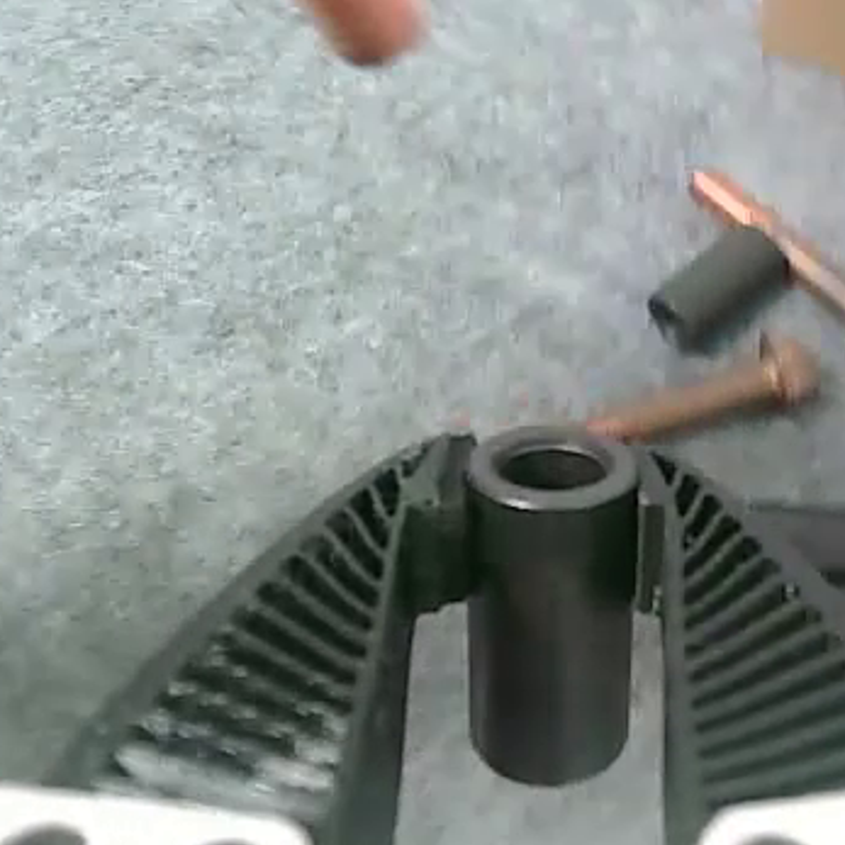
Q: What width must the gripper clear to close on the sleeve in centimeters?
A: 1.9 centimeters
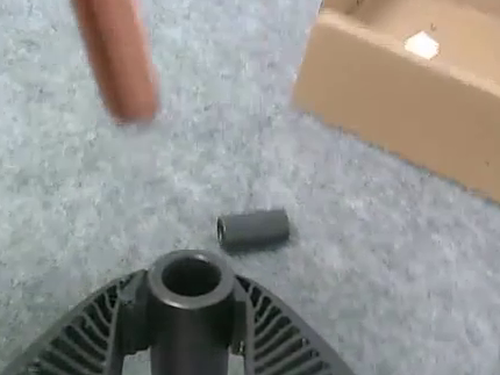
Q: What width must the gripper clear to close on the loose sleeve seen at column 252, row 230 in centimeters?
A: 1.9 centimeters
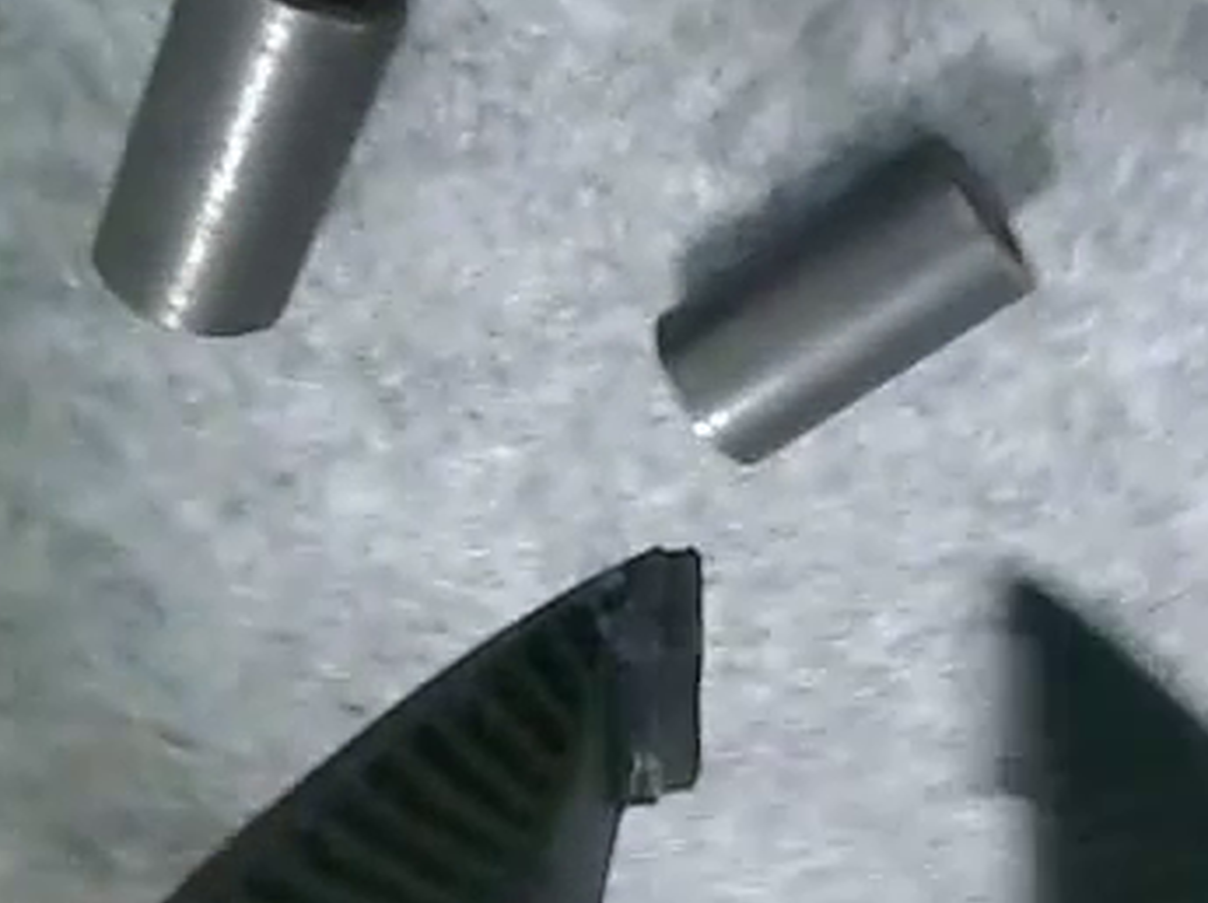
Q: What width must the gripper clear to close on the short dark metal cylindrical sleeve in centimeters?
A: 1.7 centimeters
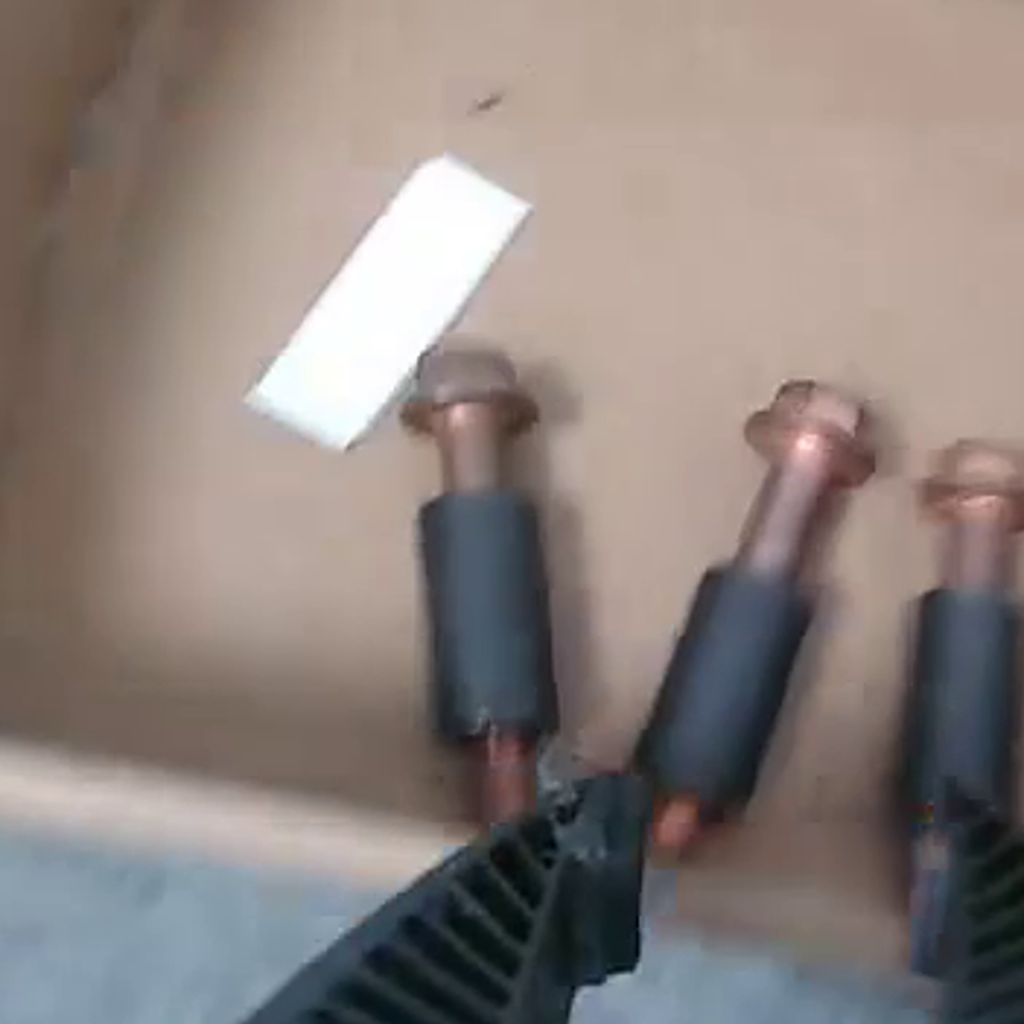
Q: What width must the gripper clear to close on the white label in centimeters?
A: 2.0 centimeters
